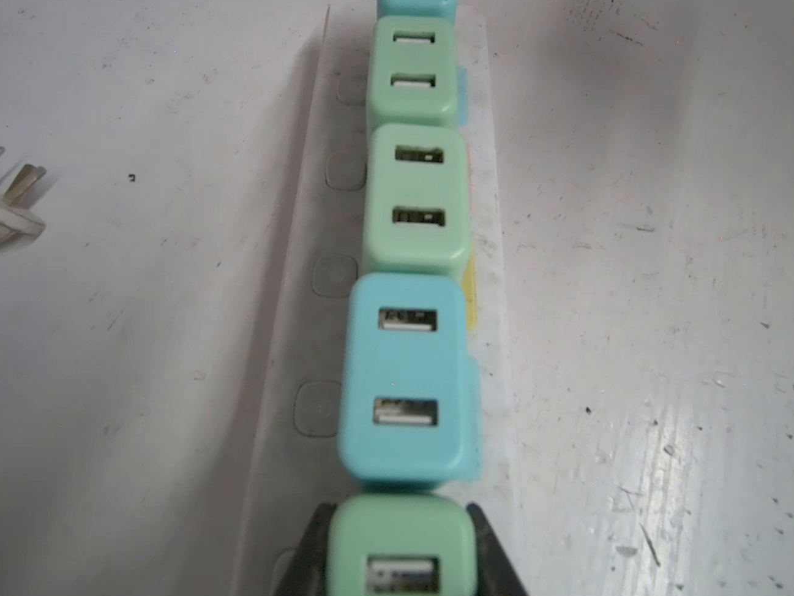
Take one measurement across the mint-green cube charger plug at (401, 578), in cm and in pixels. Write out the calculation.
Real span ≈ 2.5 cm
Edge pixels: (326, 578), (476, 578)
Span in pixels = 476 − 326 = 150 px
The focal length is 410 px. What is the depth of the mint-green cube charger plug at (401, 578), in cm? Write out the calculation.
Depth = focal length × real span / span in pixels = 410 × 2.5 / 150 = 6.8 cm
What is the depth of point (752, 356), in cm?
16.6
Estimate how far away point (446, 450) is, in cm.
7.6
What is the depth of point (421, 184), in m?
0.102
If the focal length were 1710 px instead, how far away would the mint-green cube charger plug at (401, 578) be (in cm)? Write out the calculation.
Depth = focal length × real span / span in pixels = 1710 × 2.5 / 150 = 28.5 cm
